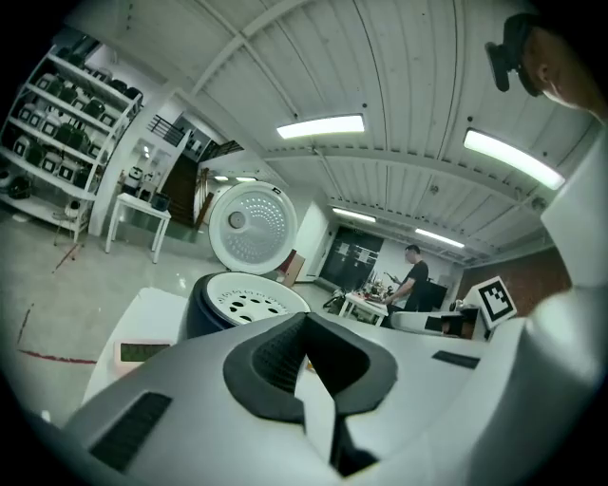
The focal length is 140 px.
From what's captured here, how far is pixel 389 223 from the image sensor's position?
12.816 feet

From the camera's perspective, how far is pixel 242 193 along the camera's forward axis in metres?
0.342

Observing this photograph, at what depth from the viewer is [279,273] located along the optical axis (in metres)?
3.169

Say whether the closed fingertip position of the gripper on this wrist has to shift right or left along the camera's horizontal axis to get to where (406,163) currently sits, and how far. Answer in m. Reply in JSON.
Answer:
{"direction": "right", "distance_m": 1.379}

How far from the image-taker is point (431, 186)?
1.861 metres

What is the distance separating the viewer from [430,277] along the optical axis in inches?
143.46

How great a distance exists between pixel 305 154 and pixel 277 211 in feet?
8.352

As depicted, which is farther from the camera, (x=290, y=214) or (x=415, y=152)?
(x=415, y=152)

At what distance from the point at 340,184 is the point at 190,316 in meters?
3.628

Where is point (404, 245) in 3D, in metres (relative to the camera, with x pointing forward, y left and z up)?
(4.046, -3.171, -0.074)

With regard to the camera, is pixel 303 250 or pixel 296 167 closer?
pixel 296 167

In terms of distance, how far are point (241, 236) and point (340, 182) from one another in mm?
3325

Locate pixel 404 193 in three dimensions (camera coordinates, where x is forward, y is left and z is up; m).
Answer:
(2.440, -1.979, 0.995)

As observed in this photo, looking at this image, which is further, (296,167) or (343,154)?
(296,167)

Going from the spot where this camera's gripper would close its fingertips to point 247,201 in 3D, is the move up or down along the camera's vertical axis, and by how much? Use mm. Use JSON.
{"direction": "up", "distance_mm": 164}

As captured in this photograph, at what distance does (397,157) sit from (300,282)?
3.971 m

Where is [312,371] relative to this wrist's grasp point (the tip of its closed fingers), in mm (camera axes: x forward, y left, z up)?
(250, -15, -350)

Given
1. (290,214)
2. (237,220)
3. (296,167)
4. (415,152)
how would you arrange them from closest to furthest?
(237,220) → (290,214) → (415,152) → (296,167)

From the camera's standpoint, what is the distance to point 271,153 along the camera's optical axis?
2949 millimetres

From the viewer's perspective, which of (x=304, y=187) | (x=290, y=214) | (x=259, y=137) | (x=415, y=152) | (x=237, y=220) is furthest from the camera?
(x=304, y=187)

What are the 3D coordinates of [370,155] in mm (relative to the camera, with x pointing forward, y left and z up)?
(1846, -978, 1319)

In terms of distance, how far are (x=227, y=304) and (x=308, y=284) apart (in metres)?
4.633

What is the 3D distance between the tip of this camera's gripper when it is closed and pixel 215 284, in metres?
0.240

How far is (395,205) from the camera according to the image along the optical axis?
3.005 meters

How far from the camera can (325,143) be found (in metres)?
2.155

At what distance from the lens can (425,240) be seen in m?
3.635

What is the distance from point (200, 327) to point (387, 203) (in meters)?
3.801
